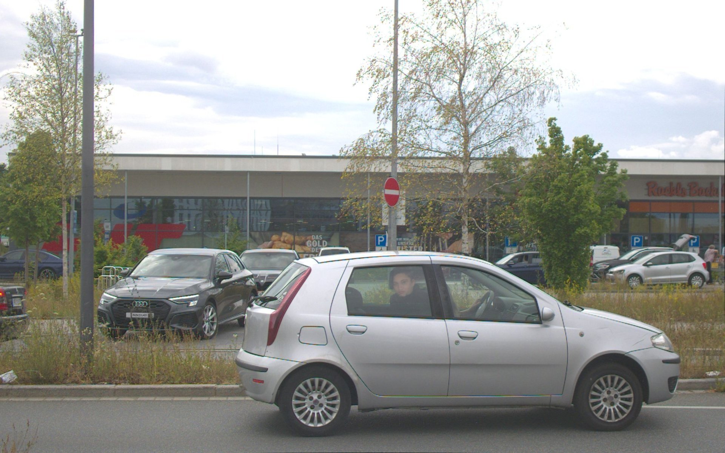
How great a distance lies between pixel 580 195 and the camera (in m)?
32.4

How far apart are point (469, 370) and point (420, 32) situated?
18.2 meters

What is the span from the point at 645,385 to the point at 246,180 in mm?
62437

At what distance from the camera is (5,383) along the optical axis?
42.2ft

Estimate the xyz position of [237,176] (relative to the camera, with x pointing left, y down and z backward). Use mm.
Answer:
(6867, -2521, -72622)

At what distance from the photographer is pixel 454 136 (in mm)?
28916

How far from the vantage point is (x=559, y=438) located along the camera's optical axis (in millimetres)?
10472

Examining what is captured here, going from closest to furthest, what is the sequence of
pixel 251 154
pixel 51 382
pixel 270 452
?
pixel 270 452, pixel 51 382, pixel 251 154

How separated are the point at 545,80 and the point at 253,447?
18762 mm

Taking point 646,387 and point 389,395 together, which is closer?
point 389,395

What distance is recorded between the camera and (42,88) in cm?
2887

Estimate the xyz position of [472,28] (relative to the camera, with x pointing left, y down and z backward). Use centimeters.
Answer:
(-240, -412, -2770)

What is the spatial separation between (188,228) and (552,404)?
206 feet

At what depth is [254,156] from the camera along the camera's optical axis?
2683 inches

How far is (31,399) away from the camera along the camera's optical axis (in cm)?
1253

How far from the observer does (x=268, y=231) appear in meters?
72.7

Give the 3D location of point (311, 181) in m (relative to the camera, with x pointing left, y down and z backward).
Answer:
(2.75, -2.28, -72.89)

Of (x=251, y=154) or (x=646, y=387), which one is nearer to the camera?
(x=646, y=387)

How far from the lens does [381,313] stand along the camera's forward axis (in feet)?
34.9

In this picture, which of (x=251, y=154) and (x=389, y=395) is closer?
(x=389, y=395)

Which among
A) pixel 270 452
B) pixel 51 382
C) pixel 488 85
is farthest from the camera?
pixel 488 85

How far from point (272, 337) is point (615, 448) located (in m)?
2.82

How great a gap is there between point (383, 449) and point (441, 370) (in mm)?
867
